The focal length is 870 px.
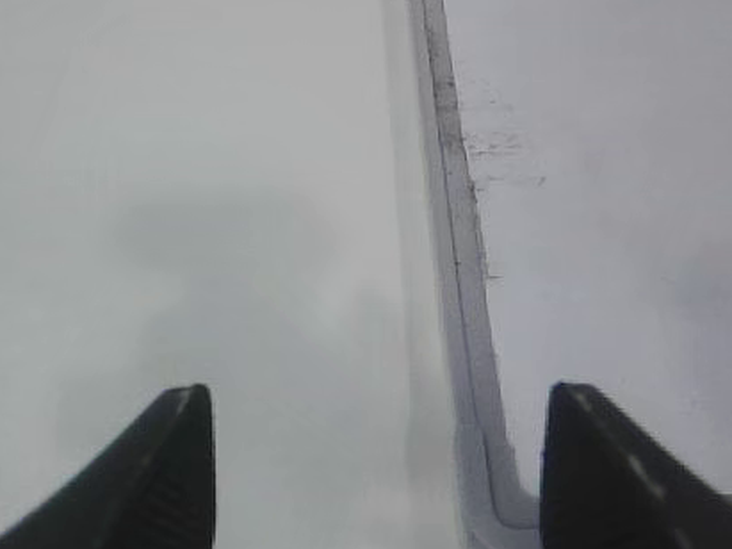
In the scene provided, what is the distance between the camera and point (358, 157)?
420 mm

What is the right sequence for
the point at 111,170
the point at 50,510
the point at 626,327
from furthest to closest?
the point at 111,170, the point at 626,327, the point at 50,510

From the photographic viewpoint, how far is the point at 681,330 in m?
0.35

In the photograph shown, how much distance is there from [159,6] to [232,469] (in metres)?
0.28

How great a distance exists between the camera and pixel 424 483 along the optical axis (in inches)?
12.88

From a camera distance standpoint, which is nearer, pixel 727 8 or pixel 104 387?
pixel 104 387

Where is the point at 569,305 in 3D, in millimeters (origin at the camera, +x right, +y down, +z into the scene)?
(83, 13, 360)

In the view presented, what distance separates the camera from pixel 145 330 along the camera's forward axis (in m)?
0.37

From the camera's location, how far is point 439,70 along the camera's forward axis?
1.453 ft

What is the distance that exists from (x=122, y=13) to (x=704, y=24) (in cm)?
31.7

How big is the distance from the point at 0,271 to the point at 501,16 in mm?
281

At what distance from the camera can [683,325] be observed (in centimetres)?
35.1

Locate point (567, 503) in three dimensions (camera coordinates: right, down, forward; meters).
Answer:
(0.024, 0.027, 0.108)

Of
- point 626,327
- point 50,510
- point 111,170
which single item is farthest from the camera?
point 111,170

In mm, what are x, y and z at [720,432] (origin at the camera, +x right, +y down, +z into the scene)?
(129, 57, 326)

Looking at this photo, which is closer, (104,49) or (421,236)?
(421,236)

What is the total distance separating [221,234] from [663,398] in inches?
7.84

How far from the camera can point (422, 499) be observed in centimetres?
32.4

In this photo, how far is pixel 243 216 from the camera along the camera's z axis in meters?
0.40

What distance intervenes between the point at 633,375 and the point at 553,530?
23.9 centimetres

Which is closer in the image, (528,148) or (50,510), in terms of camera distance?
(50,510)

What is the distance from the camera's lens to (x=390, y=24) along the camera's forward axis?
18.61 inches

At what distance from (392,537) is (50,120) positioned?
27.5cm
